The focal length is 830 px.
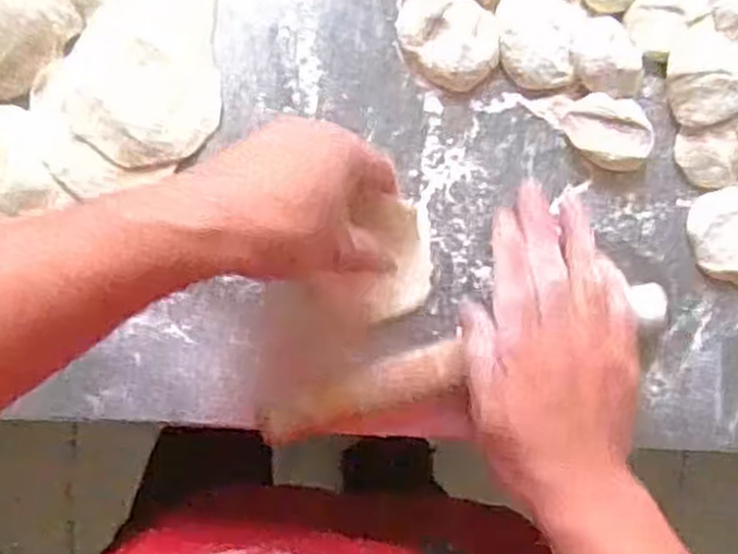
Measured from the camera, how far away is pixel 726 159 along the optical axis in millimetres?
426

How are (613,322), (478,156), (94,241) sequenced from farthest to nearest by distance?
(478,156)
(613,322)
(94,241)

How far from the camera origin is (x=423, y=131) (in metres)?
0.44

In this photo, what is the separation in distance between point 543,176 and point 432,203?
0.06 metres

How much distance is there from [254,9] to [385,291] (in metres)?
0.16

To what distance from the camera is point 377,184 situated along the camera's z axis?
0.40 meters

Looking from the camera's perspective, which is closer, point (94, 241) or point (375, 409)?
point (94, 241)

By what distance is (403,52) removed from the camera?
0.44 metres

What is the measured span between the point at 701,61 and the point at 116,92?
11.68 inches

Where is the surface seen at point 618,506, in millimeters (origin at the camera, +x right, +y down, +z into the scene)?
(118, 109, 371)

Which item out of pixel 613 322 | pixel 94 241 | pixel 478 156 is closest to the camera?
pixel 94 241

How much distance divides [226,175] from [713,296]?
10.43 inches

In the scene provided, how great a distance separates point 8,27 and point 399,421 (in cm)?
26.4

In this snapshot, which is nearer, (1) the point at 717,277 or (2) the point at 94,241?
(2) the point at 94,241

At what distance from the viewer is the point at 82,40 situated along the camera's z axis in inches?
17.55

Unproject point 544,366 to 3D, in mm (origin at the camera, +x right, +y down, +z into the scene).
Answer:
(86, 44, 392)

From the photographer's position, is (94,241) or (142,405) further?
(142,405)

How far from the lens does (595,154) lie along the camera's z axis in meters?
0.44

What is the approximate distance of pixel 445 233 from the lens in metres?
0.44

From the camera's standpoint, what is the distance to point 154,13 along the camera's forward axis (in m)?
0.45

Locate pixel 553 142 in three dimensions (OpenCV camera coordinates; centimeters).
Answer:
(10.1, -7.1, 44.3)

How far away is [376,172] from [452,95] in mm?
77

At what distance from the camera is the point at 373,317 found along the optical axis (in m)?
0.43
